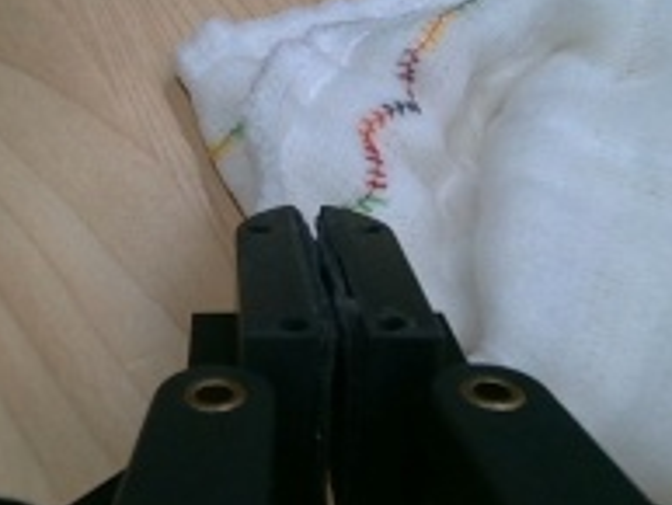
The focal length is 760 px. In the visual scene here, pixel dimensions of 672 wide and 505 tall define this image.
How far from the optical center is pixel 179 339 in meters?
0.145

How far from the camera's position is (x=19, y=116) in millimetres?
156

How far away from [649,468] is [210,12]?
0.142 metres

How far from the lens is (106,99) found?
166 mm

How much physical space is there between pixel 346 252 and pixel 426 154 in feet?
0.201

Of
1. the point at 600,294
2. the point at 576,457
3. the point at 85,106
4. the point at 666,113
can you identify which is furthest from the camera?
the point at 85,106

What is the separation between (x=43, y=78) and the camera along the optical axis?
0.163 meters

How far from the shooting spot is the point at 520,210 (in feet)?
0.411

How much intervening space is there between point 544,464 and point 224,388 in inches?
1.13

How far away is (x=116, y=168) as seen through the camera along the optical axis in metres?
0.159

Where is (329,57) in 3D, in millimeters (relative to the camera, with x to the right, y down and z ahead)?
(-2, -43, 165)

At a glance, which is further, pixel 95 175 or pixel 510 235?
pixel 95 175

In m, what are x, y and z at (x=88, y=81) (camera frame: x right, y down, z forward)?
(-0.057, -0.039, 0.167)

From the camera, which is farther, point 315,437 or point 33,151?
point 33,151

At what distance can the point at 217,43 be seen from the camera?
0.175 m

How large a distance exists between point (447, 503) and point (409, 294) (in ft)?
0.076

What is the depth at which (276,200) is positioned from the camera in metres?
0.143

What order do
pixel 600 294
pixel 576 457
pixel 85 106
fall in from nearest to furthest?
pixel 576 457, pixel 600 294, pixel 85 106

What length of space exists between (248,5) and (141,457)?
157 millimetres

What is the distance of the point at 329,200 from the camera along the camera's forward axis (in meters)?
0.143

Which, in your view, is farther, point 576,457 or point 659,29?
point 659,29

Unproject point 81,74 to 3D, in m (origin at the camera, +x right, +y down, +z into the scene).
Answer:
(-0.059, -0.041, 0.167)
